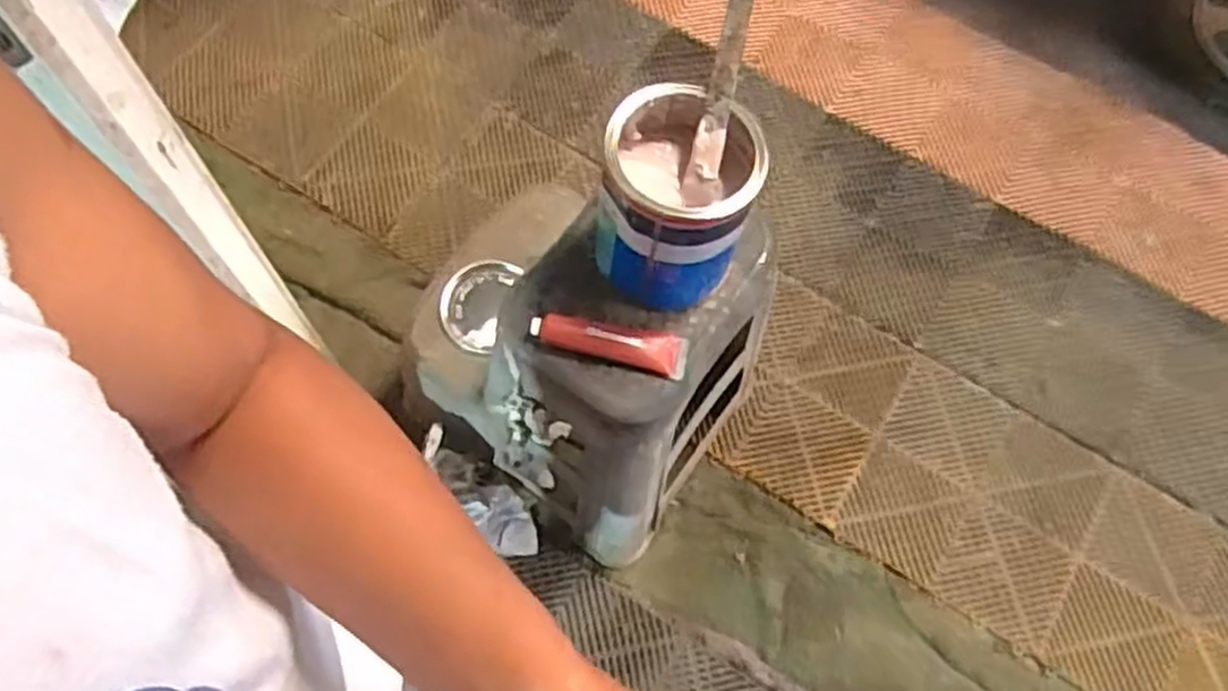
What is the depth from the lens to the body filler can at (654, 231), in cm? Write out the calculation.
Edges: (681, 83), (681, 311)
Real span across the line of sight ≈ 24.7 cm
Span in the image = 311 − 83 = 228 px
Focal length ≈ 870 px
Distance from the camera = focal length × real span ÷ span in the image = 870 × 24.7 ÷ 228 = 94.2 cm
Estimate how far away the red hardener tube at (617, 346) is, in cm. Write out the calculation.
Edges: (531, 319), (685, 362)
Real span across the line of sight ≈ 18.1 cm
Span in the image = √((685 − 531)² + (362 − 319)²) = 160 px
Distance from the camera = focal length × real span ÷ span in the image = 870 × 18.1 ÷ 160 = 98.4 cm
